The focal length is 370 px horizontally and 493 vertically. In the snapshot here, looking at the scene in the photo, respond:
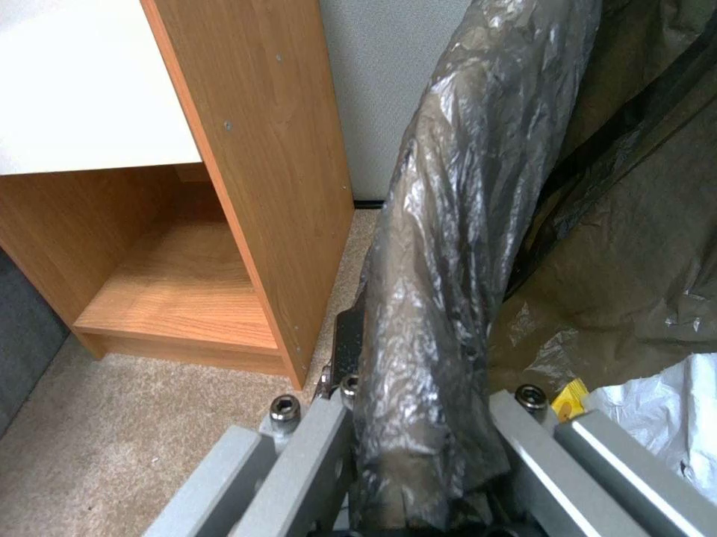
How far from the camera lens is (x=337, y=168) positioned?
1.837ft

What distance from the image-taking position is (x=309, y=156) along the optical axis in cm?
47.1

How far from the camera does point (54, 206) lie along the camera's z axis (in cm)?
50.6

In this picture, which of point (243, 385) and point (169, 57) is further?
point (243, 385)

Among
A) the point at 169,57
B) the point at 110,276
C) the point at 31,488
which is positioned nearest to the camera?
the point at 169,57

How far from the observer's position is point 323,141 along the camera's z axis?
1.650 feet

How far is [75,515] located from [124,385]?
0.433ft

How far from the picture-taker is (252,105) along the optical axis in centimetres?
34.9

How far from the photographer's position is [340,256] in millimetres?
604

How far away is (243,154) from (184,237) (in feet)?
1.055

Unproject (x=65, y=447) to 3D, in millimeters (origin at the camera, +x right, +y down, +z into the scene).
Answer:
(-384, 172, 478)

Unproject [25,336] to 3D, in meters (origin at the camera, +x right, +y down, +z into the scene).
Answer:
(-0.481, 0.068, 0.527)

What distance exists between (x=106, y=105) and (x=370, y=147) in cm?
34.3

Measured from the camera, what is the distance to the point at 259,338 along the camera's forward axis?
1.498 feet

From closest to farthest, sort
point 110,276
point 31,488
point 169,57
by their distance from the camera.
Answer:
point 169,57 < point 31,488 < point 110,276

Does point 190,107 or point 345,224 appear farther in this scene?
point 345,224

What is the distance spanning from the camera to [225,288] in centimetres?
52.0

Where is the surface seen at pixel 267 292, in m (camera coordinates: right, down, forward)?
(-0.096, 0.015, 0.393)

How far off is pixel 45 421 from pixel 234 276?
0.974ft

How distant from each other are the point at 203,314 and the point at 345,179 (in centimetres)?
26.5

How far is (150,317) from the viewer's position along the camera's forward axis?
513 mm

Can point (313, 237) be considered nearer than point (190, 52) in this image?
No

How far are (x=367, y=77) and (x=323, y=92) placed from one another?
0.061m
